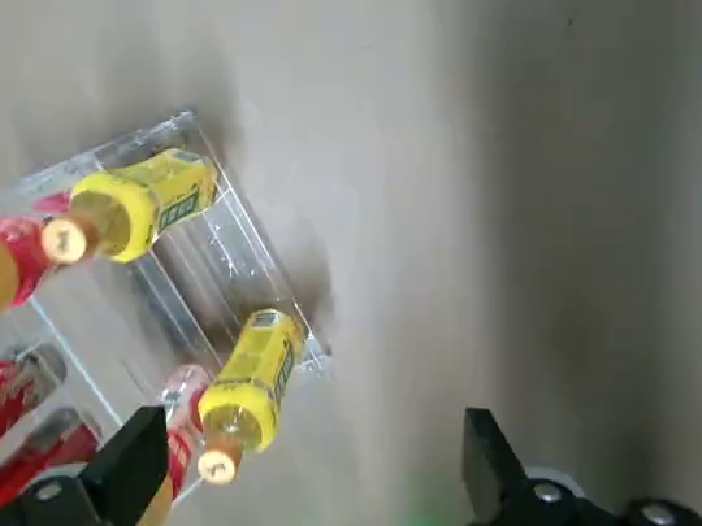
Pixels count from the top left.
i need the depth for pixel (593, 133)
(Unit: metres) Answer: 0.480
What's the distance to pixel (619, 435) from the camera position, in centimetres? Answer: 59.2
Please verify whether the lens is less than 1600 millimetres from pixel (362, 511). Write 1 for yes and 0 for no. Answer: 1
